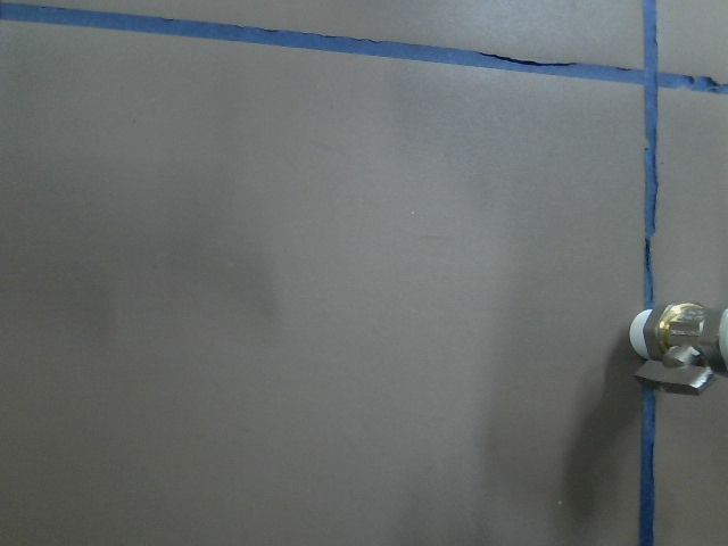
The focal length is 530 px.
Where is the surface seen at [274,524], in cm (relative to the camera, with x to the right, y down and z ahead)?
(-5.0, 14.0, 29.6)

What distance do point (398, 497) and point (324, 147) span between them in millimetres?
209

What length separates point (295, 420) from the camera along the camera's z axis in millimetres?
302

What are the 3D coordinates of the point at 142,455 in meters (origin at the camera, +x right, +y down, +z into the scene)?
(-0.122, 0.099, 0.290)

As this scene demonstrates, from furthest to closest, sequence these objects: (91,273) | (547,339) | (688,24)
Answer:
(688,24)
(547,339)
(91,273)

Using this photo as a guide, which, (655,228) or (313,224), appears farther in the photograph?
(655,228)

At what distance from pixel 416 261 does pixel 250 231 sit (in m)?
0.099

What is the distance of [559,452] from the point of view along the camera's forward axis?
1.050 ft

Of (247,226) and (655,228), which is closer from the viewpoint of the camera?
(247,226)

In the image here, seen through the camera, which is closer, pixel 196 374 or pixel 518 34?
pixel 196 374

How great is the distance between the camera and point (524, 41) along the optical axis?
13.20 inches

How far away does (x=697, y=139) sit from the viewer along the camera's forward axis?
34.6 cm

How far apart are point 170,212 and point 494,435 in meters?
0.230

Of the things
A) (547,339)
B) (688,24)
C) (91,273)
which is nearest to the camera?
(91,273)

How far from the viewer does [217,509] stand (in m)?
0.293

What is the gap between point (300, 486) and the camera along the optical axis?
29.9 centimetres

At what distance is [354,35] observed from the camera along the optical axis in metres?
0.322

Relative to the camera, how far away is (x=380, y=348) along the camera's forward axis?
31.1 centimetres

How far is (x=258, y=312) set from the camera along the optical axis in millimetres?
303

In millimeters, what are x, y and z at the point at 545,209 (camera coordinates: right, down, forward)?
(113, -41, 330)

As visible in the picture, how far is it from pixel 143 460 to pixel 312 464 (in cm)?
9.2

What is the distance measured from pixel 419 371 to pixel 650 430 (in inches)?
5.96

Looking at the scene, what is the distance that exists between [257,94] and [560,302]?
0.221m
